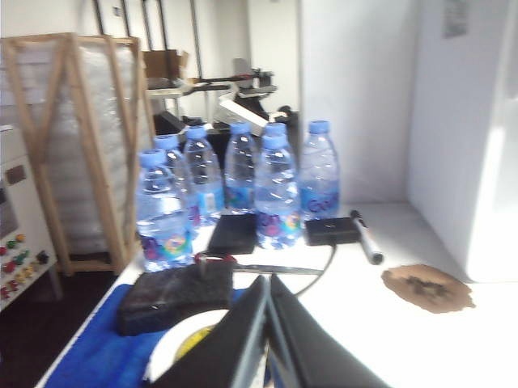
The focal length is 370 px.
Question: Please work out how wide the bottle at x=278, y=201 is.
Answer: approx. 5.9cm

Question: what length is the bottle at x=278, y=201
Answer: approx. 16.6cm

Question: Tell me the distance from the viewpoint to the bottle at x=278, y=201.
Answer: approx. 50.9cm

